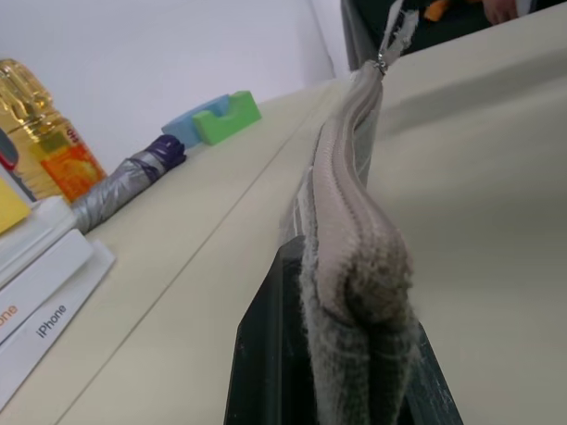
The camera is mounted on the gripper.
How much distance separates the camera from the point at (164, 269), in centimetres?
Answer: 30 cm
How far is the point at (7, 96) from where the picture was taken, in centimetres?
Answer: 46 cm
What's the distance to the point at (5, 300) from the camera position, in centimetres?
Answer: 25 cm
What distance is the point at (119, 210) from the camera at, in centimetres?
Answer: 49 cm
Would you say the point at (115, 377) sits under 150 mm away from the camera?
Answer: no
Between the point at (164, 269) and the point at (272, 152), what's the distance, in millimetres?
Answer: 198 mm
